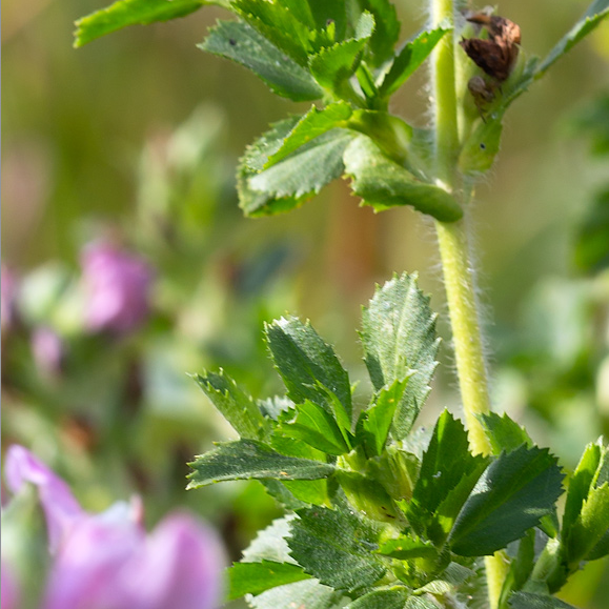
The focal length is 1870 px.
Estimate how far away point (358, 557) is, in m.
0.154
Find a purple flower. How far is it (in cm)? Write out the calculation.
Position in the image: (115, 288)
Opposite edges: (104, 242), (123, 332)
Span in pixels = √((123 − 104)² + (332 − 242)²) = 92 px
Physical span ≈ 1.3 cm
Depth = focal length × physical span / span in pixels = 1870 × 1.3 / 92 = 26.4 cm
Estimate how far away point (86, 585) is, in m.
0.165
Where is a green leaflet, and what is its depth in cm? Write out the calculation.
Position in the image: (401, 346)
Opposite edges: (394, 277), (405, 437)
Span in pixels = √((405 − 394)² + (437 − 277)²) = 160 px
Physical span ≈ 1.4 cm
Depth = focal length × physical span / span in pixels = 1870 × 1.4 / 160 = 16.4 cm
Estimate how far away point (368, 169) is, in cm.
16.3
